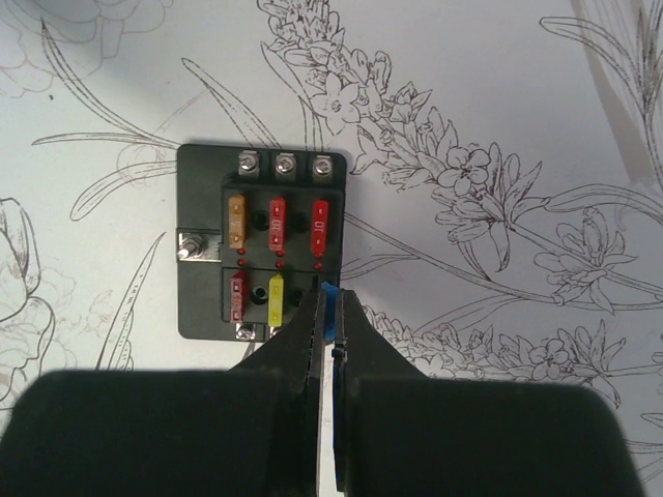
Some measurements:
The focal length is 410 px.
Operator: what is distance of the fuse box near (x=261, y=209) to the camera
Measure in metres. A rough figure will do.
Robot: 0.15
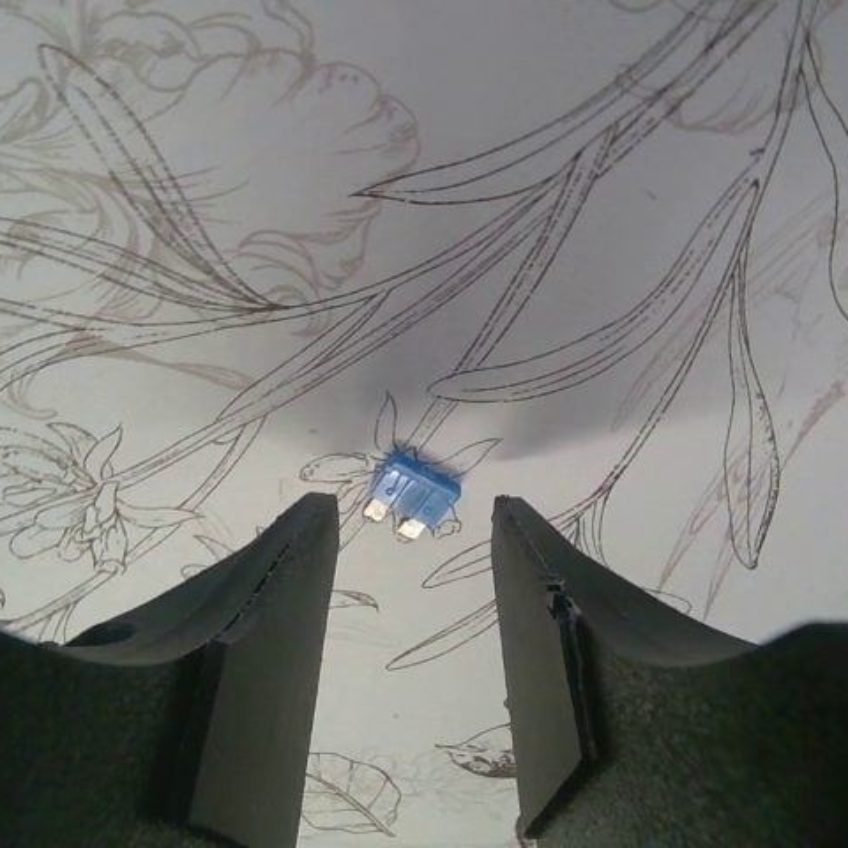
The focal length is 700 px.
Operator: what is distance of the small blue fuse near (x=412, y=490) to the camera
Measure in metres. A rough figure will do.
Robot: 0.16
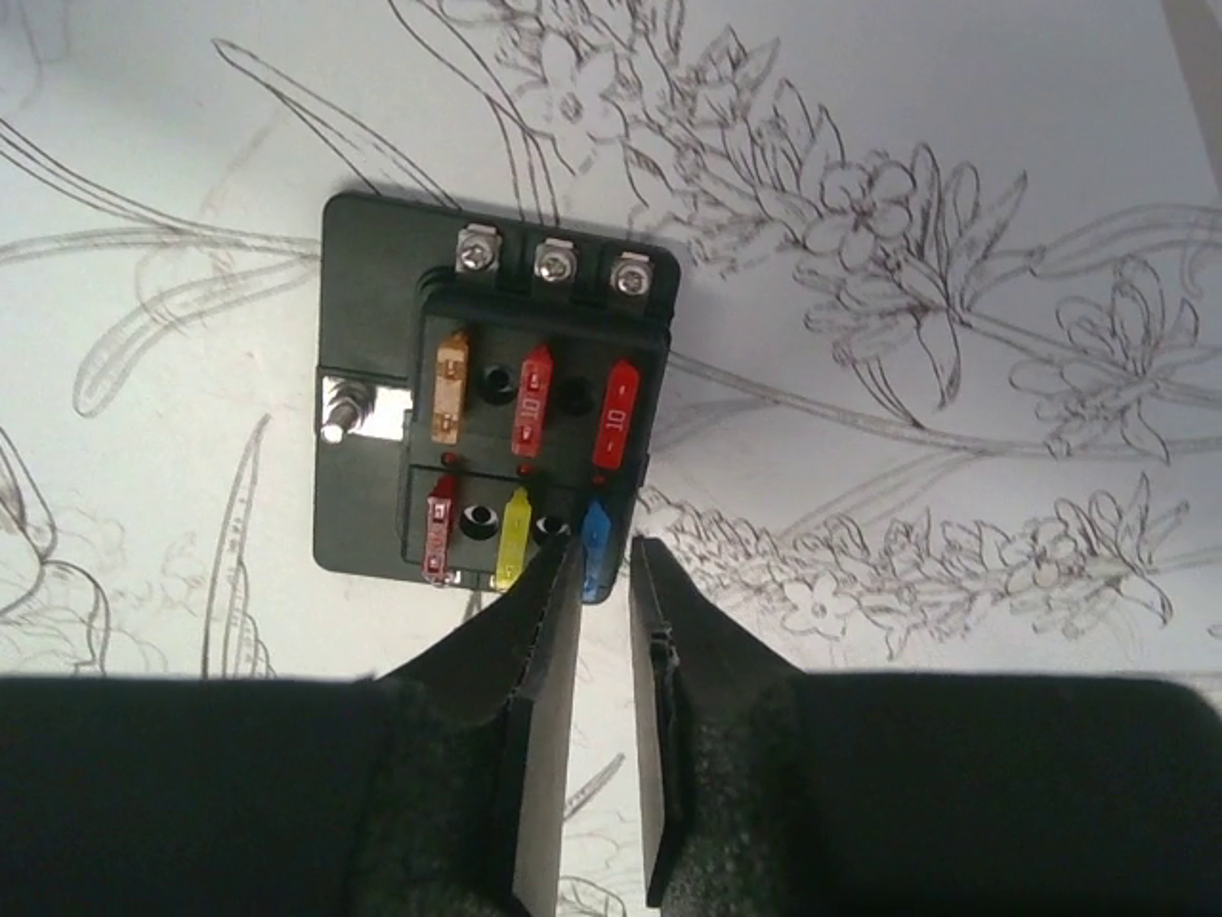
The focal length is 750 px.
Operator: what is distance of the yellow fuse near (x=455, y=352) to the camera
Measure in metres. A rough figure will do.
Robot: 0.14
